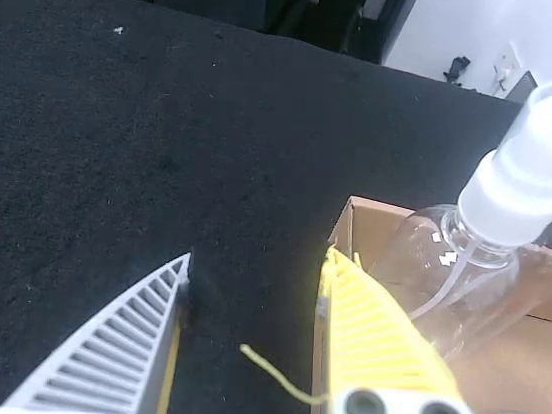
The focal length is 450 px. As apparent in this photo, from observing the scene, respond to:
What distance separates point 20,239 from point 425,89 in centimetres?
33.3

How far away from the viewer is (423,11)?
1.536m

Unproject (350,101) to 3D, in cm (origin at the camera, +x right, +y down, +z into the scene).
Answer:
(5.8, -8.3, 35.9)

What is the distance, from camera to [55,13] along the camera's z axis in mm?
335

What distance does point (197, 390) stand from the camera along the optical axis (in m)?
0.192

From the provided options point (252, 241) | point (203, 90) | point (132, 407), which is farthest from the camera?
point (203, 90)

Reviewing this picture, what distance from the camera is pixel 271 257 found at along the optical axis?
0.808ft

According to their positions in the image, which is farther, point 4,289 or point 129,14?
point 129,14

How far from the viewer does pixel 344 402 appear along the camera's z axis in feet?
0.247

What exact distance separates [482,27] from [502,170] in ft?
4.839

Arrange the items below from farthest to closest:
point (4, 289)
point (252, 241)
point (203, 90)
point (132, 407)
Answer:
point (203, 90), point (252, 241), point (4, 289), point (132, 407)

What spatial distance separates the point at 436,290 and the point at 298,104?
0.207m

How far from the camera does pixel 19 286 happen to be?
0.199 meters

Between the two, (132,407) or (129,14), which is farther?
(129,14)

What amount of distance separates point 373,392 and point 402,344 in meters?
0.019

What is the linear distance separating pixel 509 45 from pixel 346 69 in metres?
1.112

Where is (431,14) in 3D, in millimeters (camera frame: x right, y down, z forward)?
(509, -632, 1525)

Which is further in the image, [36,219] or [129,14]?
[129,14]

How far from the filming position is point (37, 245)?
21.3 centimetres

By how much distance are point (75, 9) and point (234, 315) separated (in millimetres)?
279

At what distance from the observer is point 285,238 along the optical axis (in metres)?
0.258

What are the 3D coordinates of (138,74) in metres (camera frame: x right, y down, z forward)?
(-0.097, -0.093, 0.314)

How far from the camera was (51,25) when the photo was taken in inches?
12.78
